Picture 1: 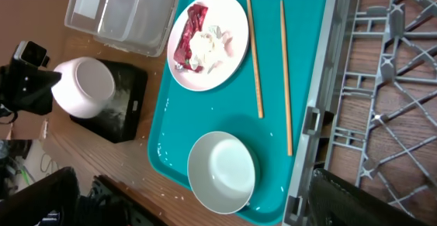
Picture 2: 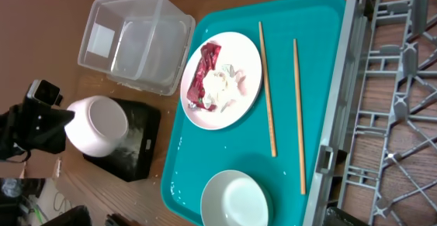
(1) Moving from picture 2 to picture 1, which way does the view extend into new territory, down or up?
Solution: Down
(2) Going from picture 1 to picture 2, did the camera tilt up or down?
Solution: Up
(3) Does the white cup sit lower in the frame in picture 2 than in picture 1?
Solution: Yes
